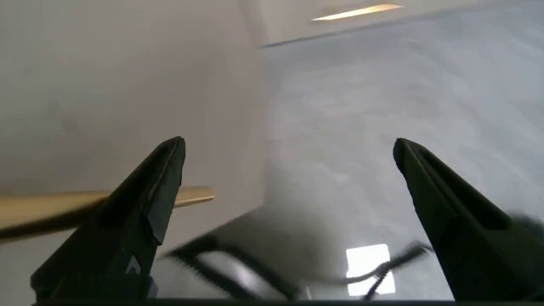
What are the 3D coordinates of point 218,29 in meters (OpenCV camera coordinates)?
(-0.109, -0.255, 0.578)

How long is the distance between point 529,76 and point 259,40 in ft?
2.22

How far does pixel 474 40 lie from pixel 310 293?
0.78m

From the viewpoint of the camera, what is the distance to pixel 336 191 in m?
0.73

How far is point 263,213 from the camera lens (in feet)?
2.46

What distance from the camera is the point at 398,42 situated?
0.74m

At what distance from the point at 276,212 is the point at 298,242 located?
9.6 centimetres

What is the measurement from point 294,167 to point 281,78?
0.825 feet

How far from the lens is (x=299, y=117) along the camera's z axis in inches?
29.96

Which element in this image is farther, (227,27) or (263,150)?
(263,150)

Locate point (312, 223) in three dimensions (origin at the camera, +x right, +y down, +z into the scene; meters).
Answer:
(0.110, 0.189, 0.730)

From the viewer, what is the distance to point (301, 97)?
76.5 centimetres

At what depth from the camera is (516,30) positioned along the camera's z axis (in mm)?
706

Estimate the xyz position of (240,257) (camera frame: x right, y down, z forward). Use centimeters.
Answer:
(-8.0, 28.3, 74.8)

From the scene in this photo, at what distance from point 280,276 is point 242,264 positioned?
0.11 m

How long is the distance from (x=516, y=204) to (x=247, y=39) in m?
0.75

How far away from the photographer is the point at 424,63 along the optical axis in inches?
28.67

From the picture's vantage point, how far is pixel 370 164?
2.380 feet

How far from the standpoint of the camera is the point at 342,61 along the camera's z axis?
2.489 ft
